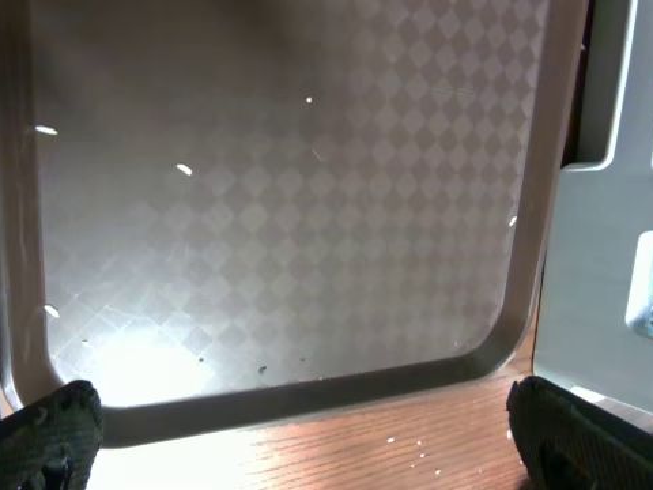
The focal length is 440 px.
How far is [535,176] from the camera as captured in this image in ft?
0.96

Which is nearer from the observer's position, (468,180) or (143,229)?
(143,229)

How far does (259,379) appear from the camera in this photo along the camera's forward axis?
234 millimetres

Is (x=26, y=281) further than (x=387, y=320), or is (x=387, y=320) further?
(x=387, y=320)

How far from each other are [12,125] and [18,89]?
14 mm

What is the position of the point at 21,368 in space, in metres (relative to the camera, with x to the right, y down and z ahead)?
(-0.125, 0.050, 0.172)

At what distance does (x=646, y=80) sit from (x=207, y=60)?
9.95 inches

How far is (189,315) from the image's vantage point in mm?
209

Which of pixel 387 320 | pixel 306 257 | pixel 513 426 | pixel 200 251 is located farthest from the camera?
pixel 387 320

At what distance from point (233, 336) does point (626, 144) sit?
0.853ft

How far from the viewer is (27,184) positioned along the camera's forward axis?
16.6cm

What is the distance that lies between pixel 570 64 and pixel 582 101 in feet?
0.12

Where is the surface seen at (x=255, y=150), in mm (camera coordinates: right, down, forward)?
(-34, -44, 207)

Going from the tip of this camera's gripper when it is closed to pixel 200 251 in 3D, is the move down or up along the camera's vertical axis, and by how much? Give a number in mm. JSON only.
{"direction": "up", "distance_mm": 31}

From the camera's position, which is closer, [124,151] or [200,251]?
[124,151]

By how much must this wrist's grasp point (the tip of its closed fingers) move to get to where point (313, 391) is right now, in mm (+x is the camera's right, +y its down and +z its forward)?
(-1, 48, 152)

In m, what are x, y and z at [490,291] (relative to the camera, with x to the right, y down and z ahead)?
(0.108, 0.031, 0.300)

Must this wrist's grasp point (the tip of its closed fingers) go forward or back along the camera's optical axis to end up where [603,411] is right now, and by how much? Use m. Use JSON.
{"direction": "back", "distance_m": 0.019}

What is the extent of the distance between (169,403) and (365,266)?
0.12 metres

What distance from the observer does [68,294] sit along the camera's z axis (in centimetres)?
18.2

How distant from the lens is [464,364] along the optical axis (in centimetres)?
29.6

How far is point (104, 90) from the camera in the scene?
0.17 meters

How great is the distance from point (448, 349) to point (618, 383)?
108 mm

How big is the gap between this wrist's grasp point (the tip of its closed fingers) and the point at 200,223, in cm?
12.7

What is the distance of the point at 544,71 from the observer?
0.918 ft

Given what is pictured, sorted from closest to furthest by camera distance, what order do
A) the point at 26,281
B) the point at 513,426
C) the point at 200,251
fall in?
the point at 513,426
the point at 26,281
the point at 200,251

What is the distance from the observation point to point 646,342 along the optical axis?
27.2 cm
